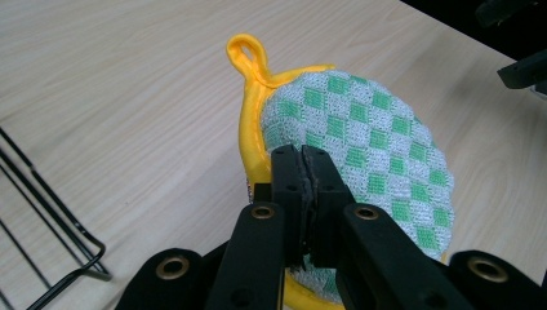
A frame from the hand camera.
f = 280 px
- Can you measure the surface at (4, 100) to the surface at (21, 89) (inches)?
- 0.6 in.
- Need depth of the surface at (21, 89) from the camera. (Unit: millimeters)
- 265 mm.
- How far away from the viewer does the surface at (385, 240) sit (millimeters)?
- 62 mm.
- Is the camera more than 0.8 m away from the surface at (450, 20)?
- No.
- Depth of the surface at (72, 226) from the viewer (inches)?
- 8.1 in.
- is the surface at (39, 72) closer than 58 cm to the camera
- Yes.
